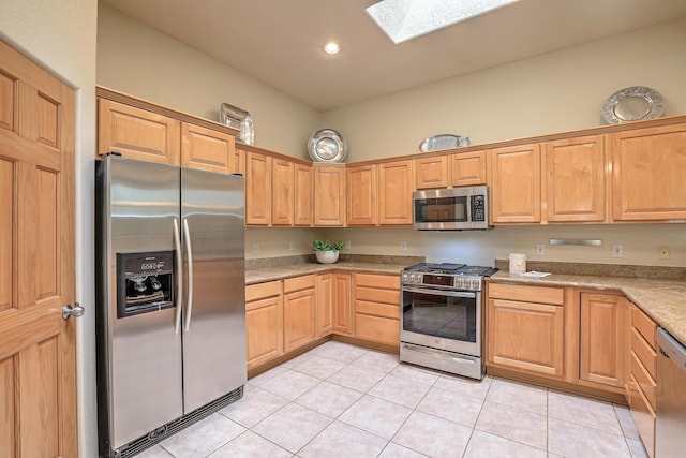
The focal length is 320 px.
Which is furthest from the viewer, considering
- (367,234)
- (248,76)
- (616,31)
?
(367,234)

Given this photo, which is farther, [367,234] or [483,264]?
[367,234]

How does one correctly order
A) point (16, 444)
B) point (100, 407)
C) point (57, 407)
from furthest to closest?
point (100, 407) > point (57, 407) > point (16, 444)

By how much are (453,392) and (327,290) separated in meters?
1.64

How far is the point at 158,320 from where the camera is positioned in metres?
1.97

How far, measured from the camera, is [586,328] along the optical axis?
2.46m

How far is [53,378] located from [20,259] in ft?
1.94

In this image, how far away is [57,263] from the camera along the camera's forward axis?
1.52 meters

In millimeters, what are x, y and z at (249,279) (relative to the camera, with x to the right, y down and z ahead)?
(-823, 442, 2822)

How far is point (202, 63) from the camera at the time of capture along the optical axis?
310 cm

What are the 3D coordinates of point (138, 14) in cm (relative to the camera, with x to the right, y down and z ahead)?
(-160, -168, 252)

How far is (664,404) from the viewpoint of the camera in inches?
57.9

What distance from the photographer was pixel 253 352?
2.79 meters

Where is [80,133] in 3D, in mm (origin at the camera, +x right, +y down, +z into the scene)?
(-1383, -503, 1697)

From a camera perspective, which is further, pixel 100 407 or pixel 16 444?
pixel 100 407

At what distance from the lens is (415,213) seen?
136 inches

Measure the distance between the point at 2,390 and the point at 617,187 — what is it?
12.7 feet

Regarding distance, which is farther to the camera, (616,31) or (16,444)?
(616,31)

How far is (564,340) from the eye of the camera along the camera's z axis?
2551 mm

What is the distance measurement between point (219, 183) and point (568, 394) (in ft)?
10.4

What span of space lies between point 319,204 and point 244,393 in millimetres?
2135

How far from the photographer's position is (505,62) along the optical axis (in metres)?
3.30

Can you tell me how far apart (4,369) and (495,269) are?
136 inches
